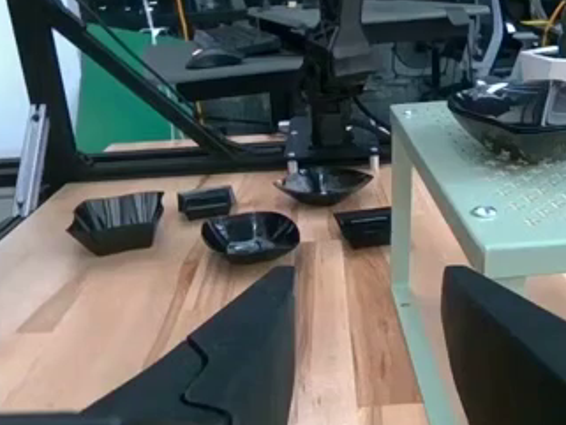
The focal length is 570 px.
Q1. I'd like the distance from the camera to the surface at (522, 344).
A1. 0.073 m

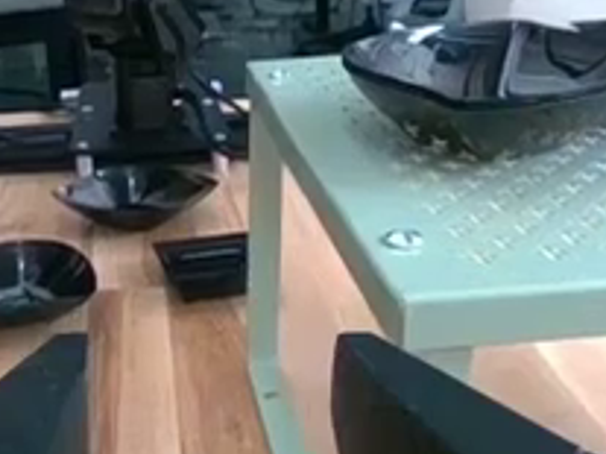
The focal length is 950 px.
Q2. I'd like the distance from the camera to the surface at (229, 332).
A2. 0.498 m

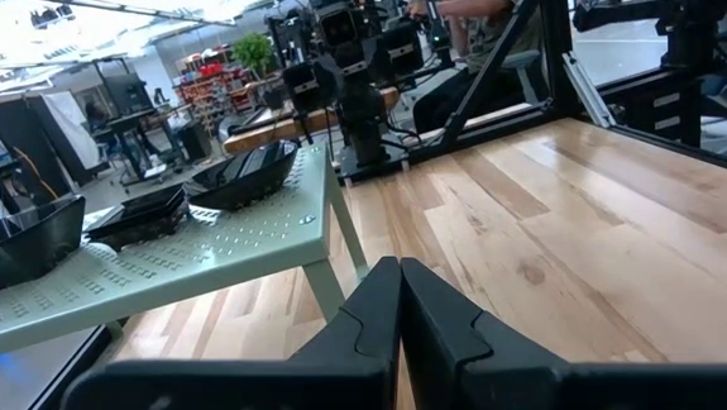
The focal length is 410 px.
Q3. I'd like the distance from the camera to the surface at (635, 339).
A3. 0.276 m

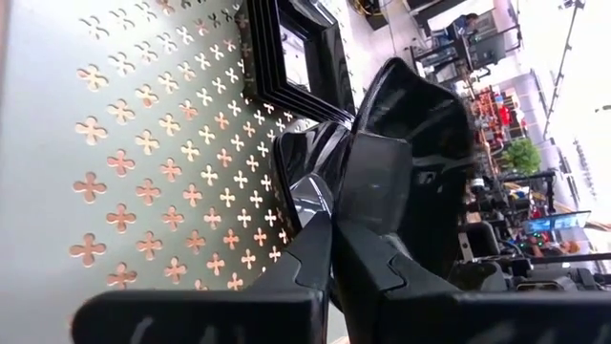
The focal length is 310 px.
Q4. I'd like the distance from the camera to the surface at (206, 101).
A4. 0.124 m

